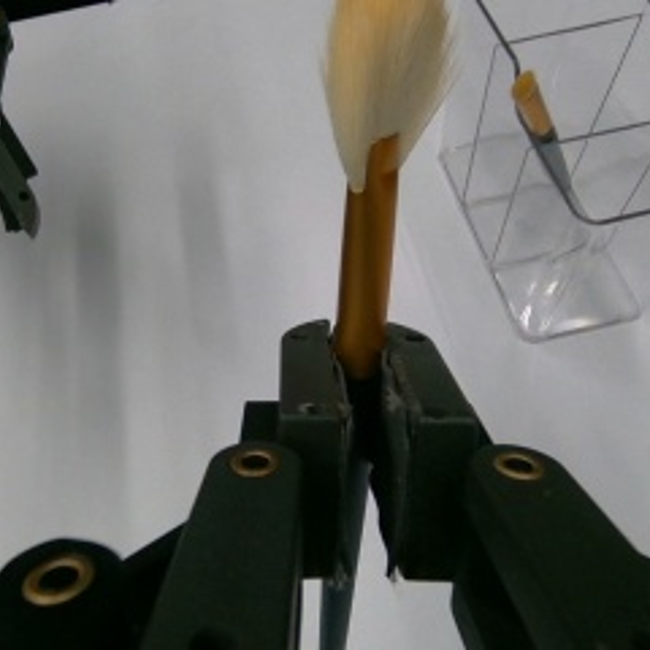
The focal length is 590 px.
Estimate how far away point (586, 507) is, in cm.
6.2
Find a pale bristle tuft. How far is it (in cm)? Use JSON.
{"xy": [391, 39], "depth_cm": 7.8}
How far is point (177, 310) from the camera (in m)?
0.297
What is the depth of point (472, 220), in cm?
30.0
